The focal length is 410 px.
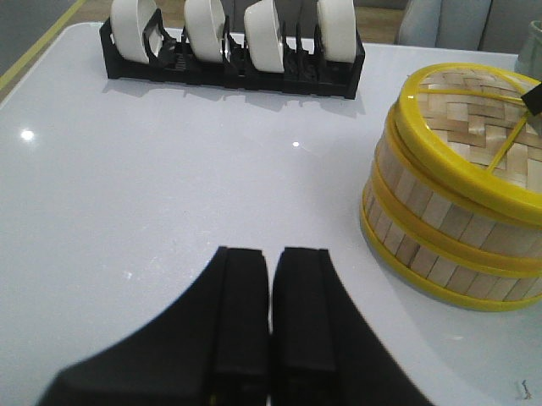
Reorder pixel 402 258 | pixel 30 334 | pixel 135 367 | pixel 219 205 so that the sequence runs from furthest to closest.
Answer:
pixel 219 205, pixel 402 258, pixel 30 334, pixel 135 367

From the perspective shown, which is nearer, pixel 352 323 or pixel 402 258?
pixel 352 323

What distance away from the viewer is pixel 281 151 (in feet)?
1.858

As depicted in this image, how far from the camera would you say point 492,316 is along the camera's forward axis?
15.86 inches

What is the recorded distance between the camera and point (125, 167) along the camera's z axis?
1.686 feet

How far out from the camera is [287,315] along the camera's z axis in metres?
0.083

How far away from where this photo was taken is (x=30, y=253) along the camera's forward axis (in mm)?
411

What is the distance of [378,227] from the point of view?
0.435 m

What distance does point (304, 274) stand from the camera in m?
0.099

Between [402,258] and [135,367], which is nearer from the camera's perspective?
[135,367]

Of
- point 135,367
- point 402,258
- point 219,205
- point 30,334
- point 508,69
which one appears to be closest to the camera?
point 135,367

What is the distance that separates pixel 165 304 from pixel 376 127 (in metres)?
0.409

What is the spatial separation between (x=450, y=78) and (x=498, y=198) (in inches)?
6.45

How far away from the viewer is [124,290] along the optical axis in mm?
389

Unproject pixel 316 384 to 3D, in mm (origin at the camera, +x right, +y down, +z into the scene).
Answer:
(7, 33, 70)

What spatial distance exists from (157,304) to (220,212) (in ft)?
0.422

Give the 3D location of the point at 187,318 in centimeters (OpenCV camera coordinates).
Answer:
(-1.6, 2.5, 7.9)

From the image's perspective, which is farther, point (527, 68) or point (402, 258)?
point (527, 68)

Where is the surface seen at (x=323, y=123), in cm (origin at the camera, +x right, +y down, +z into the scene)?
(7.8, -9.3, 62.8)

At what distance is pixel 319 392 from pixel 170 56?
0.693 m

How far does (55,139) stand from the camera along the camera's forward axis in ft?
1.780

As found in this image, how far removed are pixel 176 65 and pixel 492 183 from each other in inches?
20.57

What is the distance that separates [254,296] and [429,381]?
1.066 feet
